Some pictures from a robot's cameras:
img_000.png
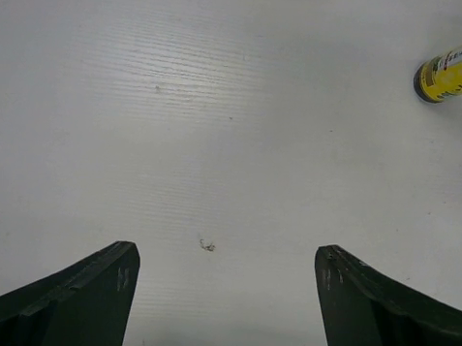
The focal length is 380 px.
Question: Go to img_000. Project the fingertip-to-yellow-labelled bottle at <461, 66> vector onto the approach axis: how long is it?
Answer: 214 millimeters.

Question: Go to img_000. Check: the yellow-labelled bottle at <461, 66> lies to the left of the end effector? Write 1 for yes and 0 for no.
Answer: 0

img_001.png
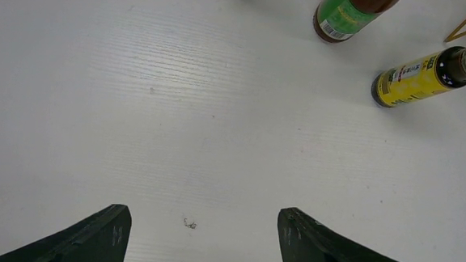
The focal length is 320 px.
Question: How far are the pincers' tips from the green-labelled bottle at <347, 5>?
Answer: About 262 millimeters from the green-labelled bottle at <347, 5>.

